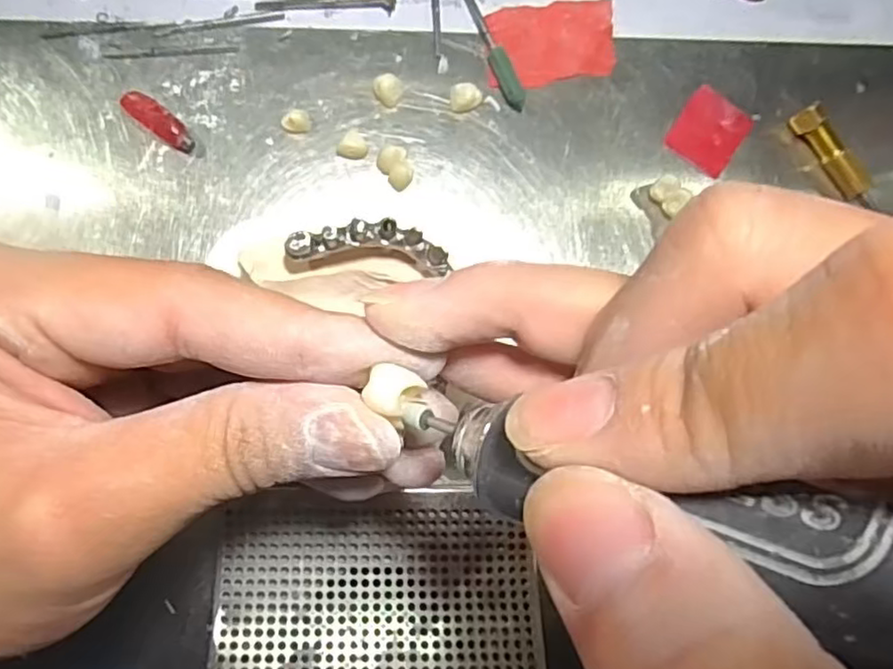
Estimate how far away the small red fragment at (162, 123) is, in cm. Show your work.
Opposite edges: (123, 94), (194, 150)
Actual span ~ 2.9 cm
Span in pixels = sqrt((194 - 123)**2 + (150 - 94)**2) = 90 px
Focal length ~ 650 px
Distance from the camera = focal length * actual span / span in pixels = 650 * 2.9 / 90 = 20.9 cm
